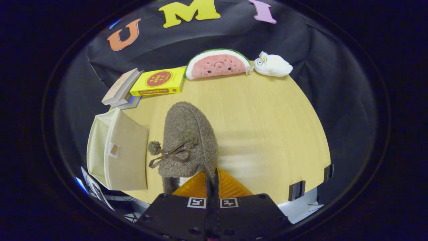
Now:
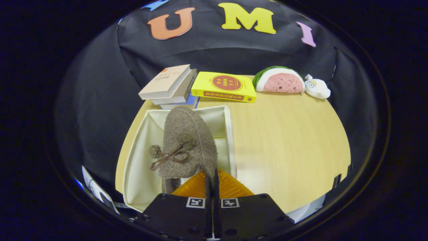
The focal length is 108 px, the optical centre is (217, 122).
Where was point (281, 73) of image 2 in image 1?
[208, 57]
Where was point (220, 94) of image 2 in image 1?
[150, 91]
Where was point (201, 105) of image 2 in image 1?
[140, 102]
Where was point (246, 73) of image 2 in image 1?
hidden
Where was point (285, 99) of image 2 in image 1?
[219, 83]
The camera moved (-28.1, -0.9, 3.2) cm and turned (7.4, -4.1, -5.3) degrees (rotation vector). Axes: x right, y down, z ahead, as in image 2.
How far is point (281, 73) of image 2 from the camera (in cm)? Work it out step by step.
In image 1: (208, 57)
Lens distortion: too large to triangulate
Depth: about 38.6 cm
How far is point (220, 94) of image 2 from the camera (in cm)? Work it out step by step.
In image 1: (150, 91)
Lens distortion: too large to triangulate
Depth: about 41.1 cm
